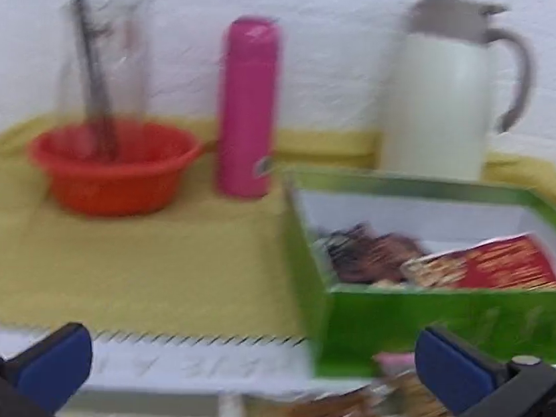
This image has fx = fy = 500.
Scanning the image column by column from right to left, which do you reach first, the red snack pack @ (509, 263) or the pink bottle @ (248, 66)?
the red snack pack

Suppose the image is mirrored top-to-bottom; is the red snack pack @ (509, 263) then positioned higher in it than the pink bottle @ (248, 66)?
yes

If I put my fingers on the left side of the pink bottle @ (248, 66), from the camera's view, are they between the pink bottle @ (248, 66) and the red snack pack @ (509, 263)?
no

